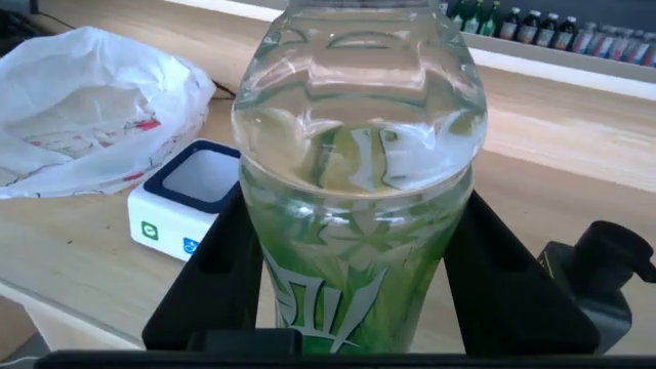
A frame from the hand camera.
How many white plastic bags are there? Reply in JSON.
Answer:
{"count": 1}
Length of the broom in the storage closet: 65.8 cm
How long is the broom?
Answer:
The broom is 65.8 cm long.
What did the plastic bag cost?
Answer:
Can't tell from the photo.
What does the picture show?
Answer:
A gripper's black fingers are around a clear bottle with a green label above a wooden counter, with a white plastic bag, a small white and black device and a row of bottles in the background.
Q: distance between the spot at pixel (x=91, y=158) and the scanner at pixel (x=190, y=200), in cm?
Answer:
16.6 cm
